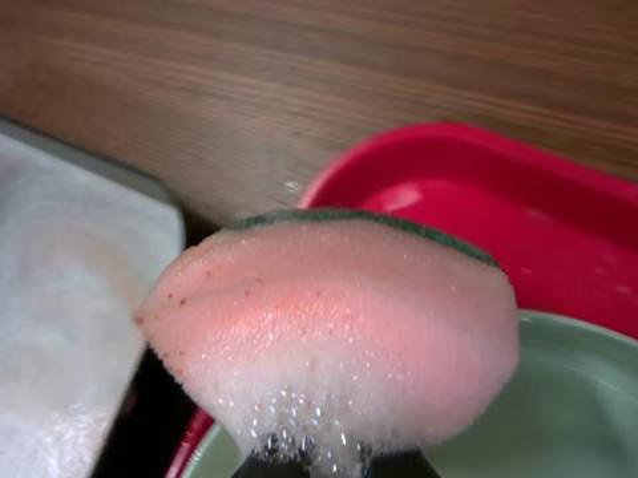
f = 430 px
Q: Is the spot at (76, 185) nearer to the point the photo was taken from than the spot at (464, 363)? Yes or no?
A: no
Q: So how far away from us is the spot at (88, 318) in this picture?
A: It's roughly 18.5 cm from the lens.
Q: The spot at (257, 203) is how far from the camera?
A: It's about 17.3 cm away.
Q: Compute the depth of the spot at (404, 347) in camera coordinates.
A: It's about 6.9 cm away.
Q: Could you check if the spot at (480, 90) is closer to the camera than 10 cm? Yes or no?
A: no
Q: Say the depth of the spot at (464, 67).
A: That's 15.7 cm.
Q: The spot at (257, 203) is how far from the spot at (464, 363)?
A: I get 11.8 cm.
